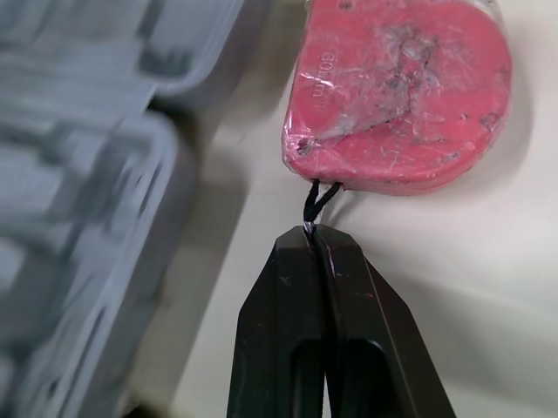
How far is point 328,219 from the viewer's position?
4.01 inches

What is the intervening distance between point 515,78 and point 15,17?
21.0 cm

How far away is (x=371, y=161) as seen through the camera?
8.7cm

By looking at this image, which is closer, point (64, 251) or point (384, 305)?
point (384, 305)

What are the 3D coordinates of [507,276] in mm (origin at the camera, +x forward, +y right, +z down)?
(88, 60, 17)

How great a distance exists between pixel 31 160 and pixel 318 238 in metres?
0.110

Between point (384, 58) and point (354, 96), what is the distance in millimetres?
13

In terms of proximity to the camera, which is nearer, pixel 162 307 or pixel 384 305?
pixel 384 305

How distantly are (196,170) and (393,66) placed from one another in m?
0.068

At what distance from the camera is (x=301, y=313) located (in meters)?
0.061

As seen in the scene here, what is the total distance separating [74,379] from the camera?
9.0 cm

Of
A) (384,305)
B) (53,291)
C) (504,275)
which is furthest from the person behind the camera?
(53,291)

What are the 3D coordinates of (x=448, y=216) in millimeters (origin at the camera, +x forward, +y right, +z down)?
(95, 47, 2)

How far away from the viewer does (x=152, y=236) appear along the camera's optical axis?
0.321 feet

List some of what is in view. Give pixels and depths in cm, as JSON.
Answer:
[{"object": "tape measure", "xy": [401, 104], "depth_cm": 8.7}]

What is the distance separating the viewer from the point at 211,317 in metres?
0.103

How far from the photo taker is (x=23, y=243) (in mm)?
116

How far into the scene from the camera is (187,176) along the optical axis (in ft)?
0.356
